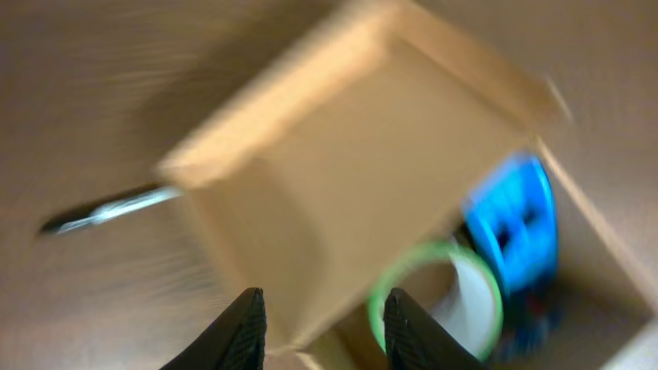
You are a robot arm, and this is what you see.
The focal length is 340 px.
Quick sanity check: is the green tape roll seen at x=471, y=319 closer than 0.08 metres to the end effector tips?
No.
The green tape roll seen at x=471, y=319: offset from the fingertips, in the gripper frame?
0.104 metres right, 0.122 metres down, 0.105 metres forward.
